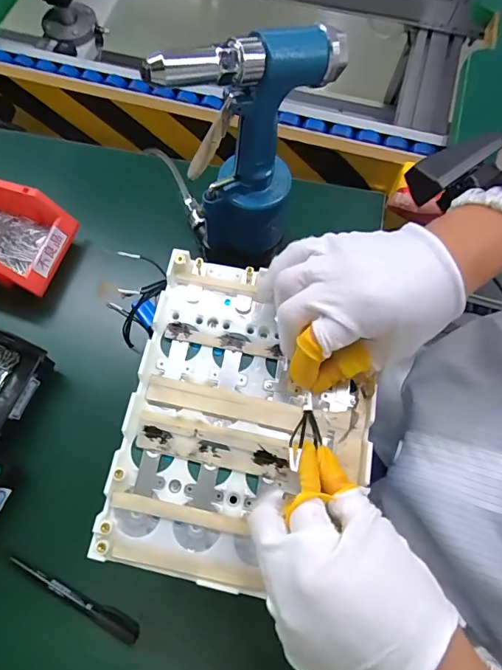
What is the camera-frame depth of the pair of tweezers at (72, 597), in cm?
40.2
